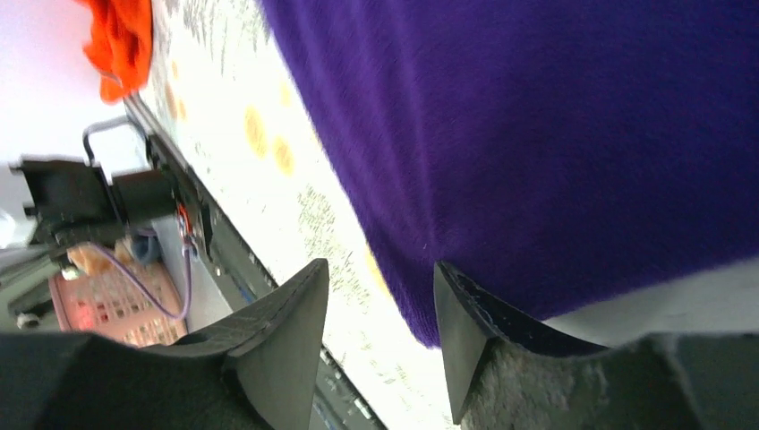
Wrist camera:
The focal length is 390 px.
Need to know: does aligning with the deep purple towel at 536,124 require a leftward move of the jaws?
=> no
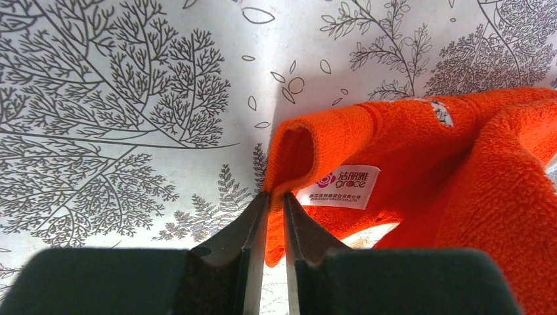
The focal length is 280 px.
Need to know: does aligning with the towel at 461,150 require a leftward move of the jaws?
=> no
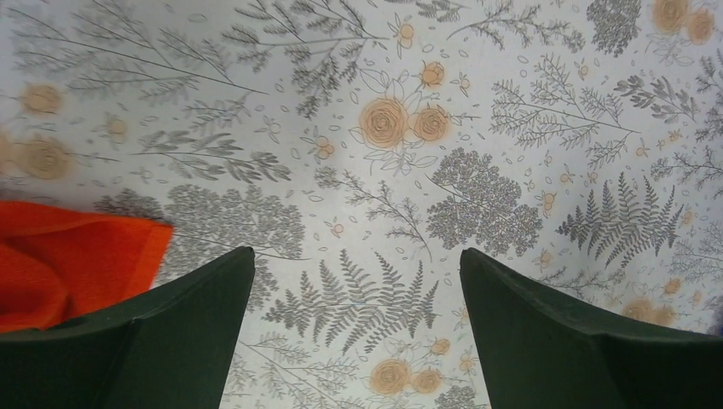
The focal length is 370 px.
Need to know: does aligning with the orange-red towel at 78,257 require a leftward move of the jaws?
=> yes
